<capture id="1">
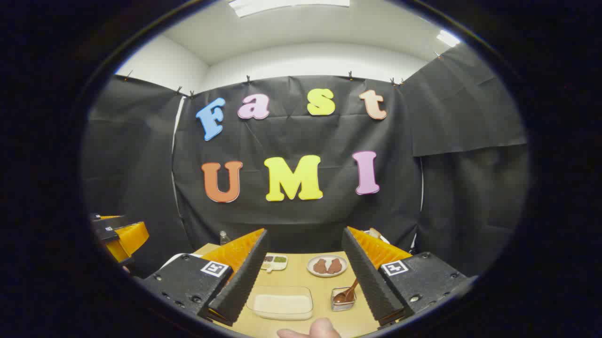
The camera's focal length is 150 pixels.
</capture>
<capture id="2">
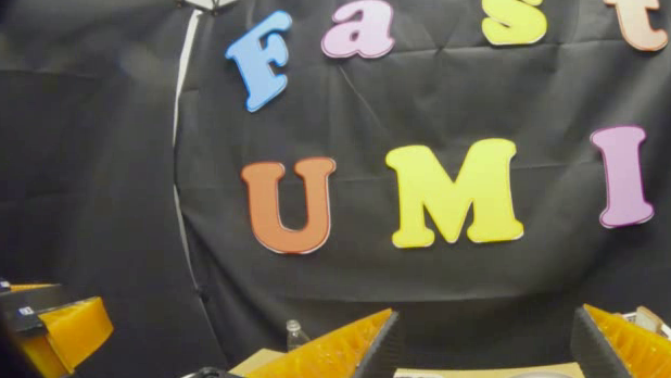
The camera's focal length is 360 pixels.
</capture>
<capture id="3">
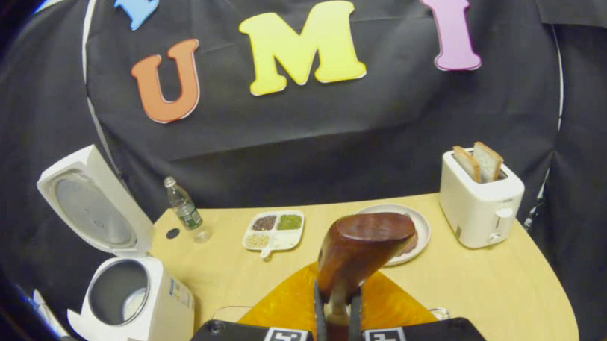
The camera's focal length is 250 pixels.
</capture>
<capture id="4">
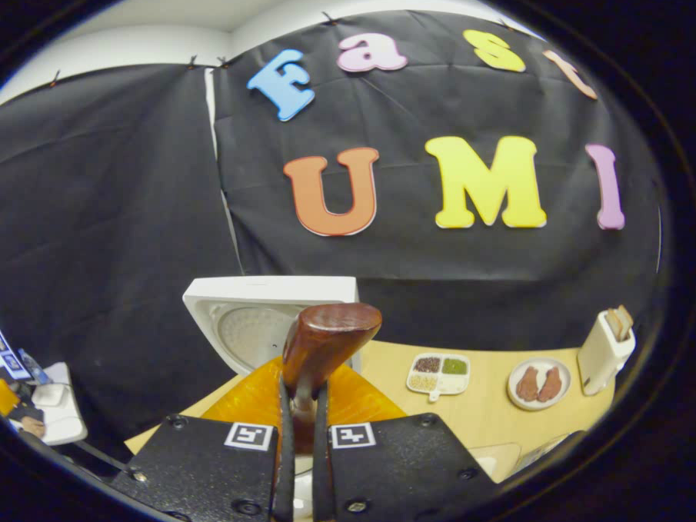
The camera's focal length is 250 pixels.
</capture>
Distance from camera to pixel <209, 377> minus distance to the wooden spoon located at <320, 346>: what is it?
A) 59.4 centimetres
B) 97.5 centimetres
B
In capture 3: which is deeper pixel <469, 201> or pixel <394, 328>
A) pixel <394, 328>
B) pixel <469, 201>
B
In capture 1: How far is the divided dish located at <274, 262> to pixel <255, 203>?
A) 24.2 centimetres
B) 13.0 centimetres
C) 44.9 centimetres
C
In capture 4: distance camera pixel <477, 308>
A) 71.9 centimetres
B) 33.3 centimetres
A
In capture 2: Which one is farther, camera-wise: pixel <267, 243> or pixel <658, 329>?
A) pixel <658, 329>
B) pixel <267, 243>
B
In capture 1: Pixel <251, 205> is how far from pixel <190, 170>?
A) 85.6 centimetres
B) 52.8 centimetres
B
